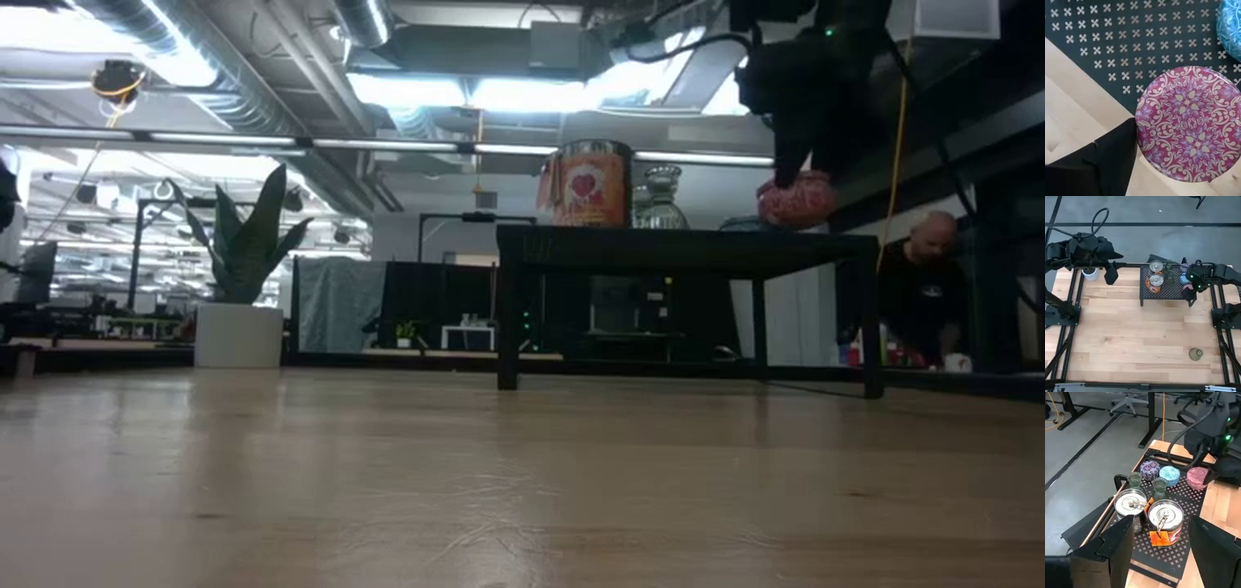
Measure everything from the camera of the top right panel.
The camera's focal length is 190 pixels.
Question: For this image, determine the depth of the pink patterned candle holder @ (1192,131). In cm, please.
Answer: roughly 9.6cm

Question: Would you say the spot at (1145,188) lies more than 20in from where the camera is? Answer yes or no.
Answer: no

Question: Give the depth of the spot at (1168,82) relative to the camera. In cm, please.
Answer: roughly 9.8cm

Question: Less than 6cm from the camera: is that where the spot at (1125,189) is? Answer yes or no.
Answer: no

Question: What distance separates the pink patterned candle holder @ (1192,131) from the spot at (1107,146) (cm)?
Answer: roughly 4.5cm

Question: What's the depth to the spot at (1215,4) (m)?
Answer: roughly 0.138m

